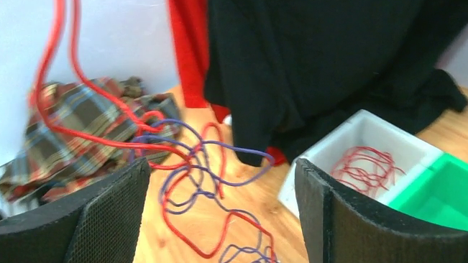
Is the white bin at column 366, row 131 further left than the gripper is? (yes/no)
no
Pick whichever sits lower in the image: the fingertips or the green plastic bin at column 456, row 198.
the green plastic bin at column 456, row 198
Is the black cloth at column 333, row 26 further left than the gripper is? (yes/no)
no
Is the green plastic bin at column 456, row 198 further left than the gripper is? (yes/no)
no
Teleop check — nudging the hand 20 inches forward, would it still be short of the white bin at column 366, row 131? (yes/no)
no
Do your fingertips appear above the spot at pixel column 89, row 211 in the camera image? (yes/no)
yes
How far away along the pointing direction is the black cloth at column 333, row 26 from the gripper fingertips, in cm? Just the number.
25.0
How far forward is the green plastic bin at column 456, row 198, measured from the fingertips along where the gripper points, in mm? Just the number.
102
